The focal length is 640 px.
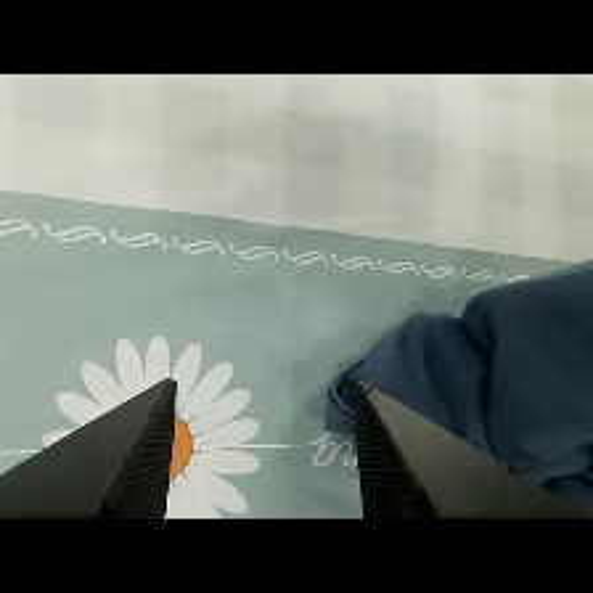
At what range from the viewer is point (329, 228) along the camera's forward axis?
0.406 meters

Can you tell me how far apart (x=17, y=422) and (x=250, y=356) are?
13.0 cm

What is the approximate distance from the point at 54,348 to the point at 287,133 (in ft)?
0.628

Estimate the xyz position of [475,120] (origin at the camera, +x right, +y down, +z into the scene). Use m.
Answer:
(0.145, -0.137, 0.465)

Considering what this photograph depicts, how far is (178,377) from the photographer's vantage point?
353 mm

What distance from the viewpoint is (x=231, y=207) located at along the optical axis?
1.242 ft

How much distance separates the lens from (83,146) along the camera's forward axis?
1.133 ft

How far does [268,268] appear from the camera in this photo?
38.5 cm

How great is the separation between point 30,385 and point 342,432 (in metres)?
0.184

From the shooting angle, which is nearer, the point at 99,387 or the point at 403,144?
the point at 99,387

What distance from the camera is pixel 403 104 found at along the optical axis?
17.32 inches

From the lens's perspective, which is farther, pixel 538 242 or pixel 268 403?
pixel 538 242

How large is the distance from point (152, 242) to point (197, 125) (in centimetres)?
7.6

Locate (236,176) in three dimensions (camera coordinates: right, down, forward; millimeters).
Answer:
(-24, -79, 382)

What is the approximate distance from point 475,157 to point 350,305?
15.5 centimetres

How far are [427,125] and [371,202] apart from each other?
0.077 m

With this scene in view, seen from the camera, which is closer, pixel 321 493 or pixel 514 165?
pixel 321 493

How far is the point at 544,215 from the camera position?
483 millimetres

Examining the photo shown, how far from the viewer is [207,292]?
36.7 cm

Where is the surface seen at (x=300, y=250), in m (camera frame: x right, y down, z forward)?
(0.015, -0.035, 0.396)

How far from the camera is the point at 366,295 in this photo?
412mm
